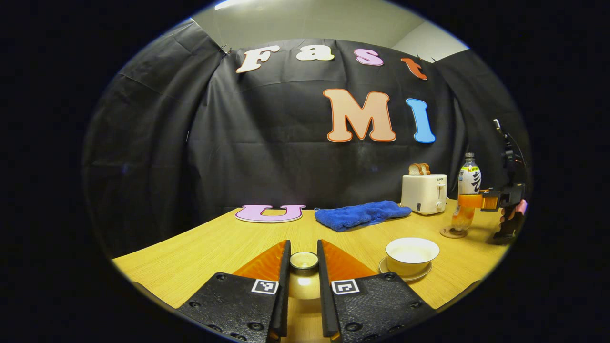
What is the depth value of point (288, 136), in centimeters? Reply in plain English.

Point (288, 136) sits 74.4 centimeters from the camera.

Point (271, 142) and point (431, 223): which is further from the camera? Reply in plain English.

Of point (271, 142) and point (431, 223), the one farther from the camera is point (271, 142).

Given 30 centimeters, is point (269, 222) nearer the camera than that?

no

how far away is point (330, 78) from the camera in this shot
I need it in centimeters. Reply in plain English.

From the lens, point (330, 78) is about 71.4 centimeters away.

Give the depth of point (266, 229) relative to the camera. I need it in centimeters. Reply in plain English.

Measured from the camera, point (266, 229) is 42.1 centimeters away.

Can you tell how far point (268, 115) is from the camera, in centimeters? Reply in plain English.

The camera depth at point (268, 115) is 74.6 centimeters.

